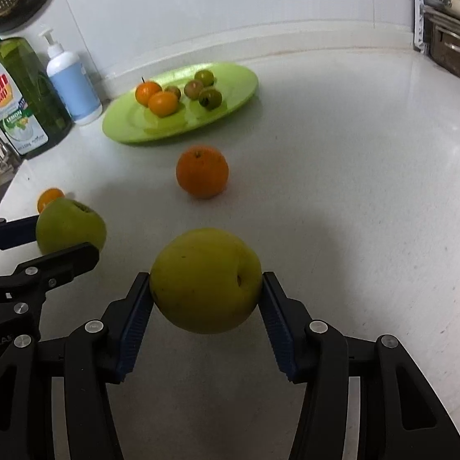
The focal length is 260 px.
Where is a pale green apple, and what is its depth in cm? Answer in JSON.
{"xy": [205, 281], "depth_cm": 9.6}
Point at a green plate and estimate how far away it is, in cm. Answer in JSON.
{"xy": [129, 121], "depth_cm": 33.0}
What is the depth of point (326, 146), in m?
0.218
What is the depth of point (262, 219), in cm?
18.4
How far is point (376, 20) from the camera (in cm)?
34.8
